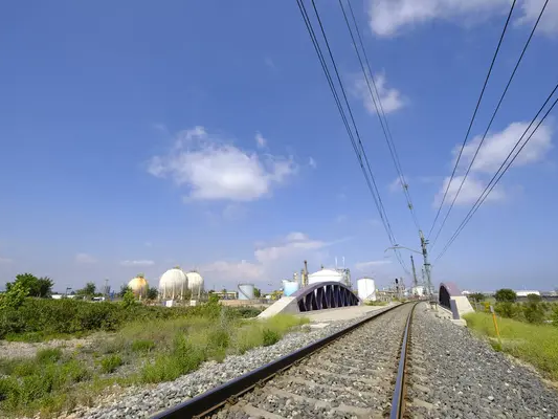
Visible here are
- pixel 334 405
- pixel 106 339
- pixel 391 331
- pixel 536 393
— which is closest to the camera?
pixel 334 405

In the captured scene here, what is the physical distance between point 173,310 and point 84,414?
27520mm

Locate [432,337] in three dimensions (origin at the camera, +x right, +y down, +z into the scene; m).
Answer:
(6.80, 5.72, 13.80)

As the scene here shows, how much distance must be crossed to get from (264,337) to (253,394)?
8.60 meters

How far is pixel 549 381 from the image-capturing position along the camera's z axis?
8.35m

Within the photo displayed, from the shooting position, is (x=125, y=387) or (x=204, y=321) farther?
(x=204, y=321)

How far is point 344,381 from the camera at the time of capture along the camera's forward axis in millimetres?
6065

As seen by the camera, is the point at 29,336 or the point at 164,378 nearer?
the point at 164,378

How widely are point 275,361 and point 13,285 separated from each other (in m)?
43.0

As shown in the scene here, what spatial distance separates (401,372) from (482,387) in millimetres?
1770

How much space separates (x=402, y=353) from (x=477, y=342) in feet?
24.8

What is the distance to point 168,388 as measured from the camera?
6.29 meters

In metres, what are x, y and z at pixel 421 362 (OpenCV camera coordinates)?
(3.81, 4.13, 8.35)

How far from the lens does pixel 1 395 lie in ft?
28.2

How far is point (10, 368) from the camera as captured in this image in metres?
12.2

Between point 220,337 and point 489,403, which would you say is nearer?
point 489,403

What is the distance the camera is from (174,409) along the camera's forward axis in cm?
391

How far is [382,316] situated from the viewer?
2583 cm

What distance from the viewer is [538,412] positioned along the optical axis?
533 centimetres

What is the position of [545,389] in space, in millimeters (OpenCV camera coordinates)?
(6049, 4097, 7071)

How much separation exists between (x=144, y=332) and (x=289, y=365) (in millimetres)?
14410

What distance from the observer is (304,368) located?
698 centimetres

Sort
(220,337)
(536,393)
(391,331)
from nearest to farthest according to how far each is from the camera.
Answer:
(536,393)
(220,337)
(391,331)
